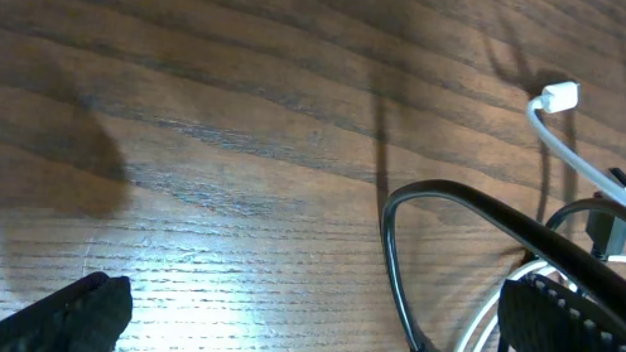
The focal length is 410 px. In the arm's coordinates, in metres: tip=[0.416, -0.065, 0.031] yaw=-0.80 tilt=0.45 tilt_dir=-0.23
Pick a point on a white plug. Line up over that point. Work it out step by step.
White plug: pixel (561, 93)
Spot straight below the gripper: (268, 233)
Offset right in the picture ≈ 0.113 m
Offset up in the picture ≈ 0.043 m
Picture right, in the arm's axes = (cos(yaw), sin(yaw)) = (cos(-0.80), sin(-0.80)) = (0.697, -0.717)
Picture up, in the arm's axes = (-sin(yaw), cos(yaw)) = (0.717, 0.697)
Move = offset right · picture right + offset up · picture up = 0.113 · (0.697, -0.717) + 0.043 · (0.717, 0.697) = (0.110, -0.051) m
Target = tip + move = (0.416, -0.065) + (0.110, -0.051) = (0.526, -0.116) m
Distance to move = √(0.110² + (-0.051)²) = 0.121 m
Lined up already (within 0.02 m)? 0.121 ≥ 0.02, so no
